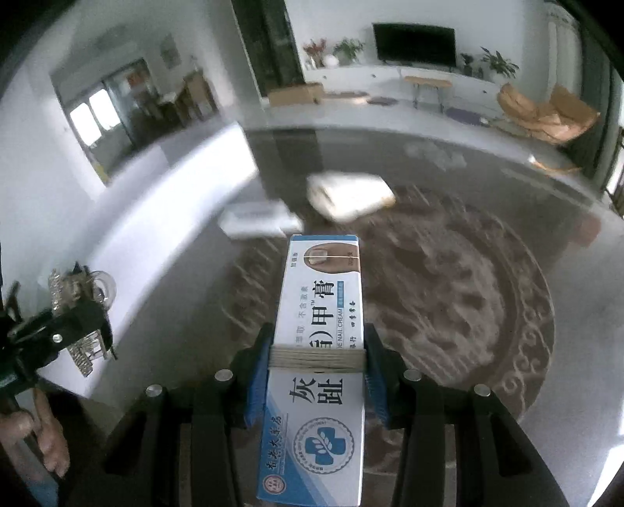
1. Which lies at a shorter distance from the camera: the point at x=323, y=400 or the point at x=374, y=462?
The point at x=323, y=400 sits closer.
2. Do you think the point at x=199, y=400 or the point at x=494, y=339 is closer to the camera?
The point at x=199, y=400 is in front.
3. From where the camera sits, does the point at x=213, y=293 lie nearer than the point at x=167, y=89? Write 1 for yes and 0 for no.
1
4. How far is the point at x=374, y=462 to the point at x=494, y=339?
Close to 14.6 centimeters.
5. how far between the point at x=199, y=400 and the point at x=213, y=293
It's about 21.0 centimeters.
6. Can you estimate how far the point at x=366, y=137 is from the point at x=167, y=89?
It comes to 464.5 centimeters.
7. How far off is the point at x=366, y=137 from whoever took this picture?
The camera is 42.5 centimeters from the point at x=366, y=137.
